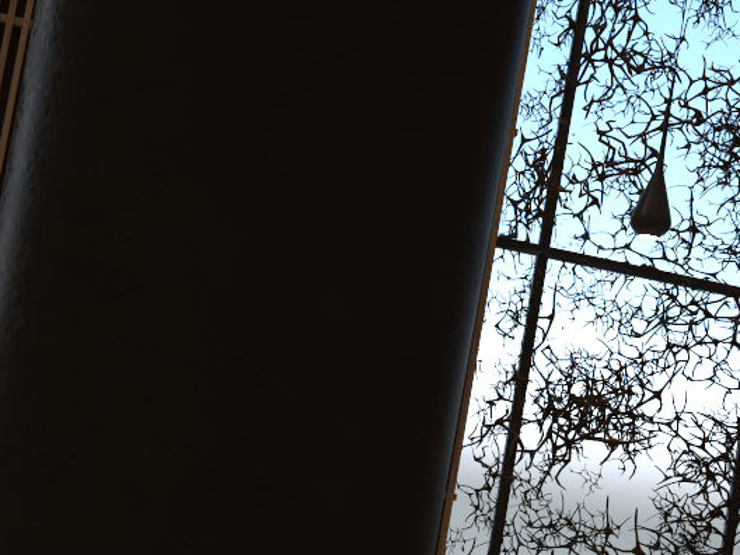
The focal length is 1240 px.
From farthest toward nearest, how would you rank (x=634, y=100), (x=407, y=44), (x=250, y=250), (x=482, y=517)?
(x=634, y=100) > (x=482, y=517) > (x=407, y=44) > (x=250, y=250)

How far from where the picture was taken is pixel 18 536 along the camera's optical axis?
2.00 feet

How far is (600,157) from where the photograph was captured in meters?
7.25

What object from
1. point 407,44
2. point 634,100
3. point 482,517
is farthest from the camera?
point 634,100

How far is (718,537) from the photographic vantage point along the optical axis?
7.14m

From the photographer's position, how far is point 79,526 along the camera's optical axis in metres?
0.60

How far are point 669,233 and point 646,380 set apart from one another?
32.8 inches

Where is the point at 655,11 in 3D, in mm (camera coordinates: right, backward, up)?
(1610, -7427, 1499)

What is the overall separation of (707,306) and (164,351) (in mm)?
6981

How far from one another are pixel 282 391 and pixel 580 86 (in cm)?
686

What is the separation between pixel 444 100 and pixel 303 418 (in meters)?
0.19

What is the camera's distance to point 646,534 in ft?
23.1

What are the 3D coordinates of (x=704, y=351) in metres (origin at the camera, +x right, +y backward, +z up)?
(1.89, -7.25, -0.43)

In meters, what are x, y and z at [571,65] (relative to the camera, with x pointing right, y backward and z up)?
(1.11, -7.18, 1.17)

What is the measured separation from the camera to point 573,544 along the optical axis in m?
6.94

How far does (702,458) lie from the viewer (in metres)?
7.17

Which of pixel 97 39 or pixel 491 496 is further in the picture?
pixel 491 496

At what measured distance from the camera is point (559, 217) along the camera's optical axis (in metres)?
7.15

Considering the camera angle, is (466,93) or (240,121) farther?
(466,93)

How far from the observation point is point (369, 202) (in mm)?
641

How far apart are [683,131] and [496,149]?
22.7 feet

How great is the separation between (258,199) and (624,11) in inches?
259

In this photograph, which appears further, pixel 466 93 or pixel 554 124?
pixel 554 124
